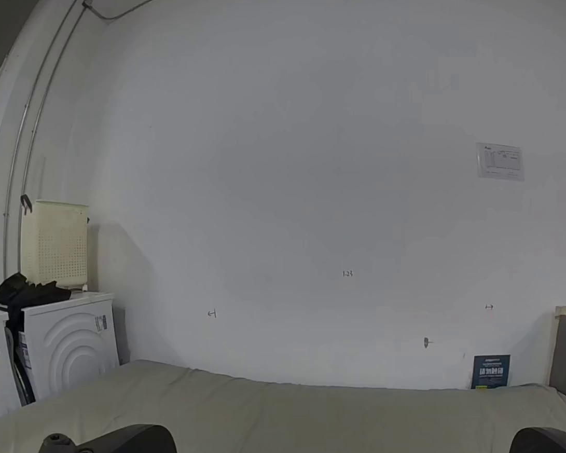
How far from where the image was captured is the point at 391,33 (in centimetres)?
125.8

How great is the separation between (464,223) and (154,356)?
66.28 inches

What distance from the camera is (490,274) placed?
0.99 meters

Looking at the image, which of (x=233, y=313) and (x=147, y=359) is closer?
(x=233, y=313)

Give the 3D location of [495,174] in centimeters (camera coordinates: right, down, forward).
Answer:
(87.9, -26.8, 102.9)

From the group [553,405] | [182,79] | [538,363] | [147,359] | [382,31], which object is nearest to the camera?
[553,405]

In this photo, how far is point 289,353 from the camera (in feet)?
3.96

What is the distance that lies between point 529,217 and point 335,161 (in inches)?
34.83

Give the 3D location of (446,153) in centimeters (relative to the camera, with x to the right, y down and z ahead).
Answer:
(67.2, -34.2, 110.9)

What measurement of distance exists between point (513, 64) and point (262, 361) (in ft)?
6.30

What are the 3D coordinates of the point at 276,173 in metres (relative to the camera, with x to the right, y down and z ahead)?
(-0.035, -0.242, 1.335)

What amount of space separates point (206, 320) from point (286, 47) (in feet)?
4.74

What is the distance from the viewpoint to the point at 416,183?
113.4 cm

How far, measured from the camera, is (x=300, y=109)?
1.34m

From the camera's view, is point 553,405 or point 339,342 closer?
point 553,405

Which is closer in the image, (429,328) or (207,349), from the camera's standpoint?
(429,328)

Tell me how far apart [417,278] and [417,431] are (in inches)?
24.04

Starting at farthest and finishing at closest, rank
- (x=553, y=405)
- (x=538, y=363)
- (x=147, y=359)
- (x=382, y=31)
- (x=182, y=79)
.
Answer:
1. (x=182, y=79)
2. (x=147, y=359)
3. (x=382, y=31)
4. (x=538, y=363)
5. (x=553, y=405)

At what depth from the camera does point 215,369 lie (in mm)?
1317

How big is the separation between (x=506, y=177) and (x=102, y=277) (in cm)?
223.1

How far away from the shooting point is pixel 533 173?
972 millimetres

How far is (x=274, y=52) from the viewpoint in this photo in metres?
1.45

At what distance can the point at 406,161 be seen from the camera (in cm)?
115.8
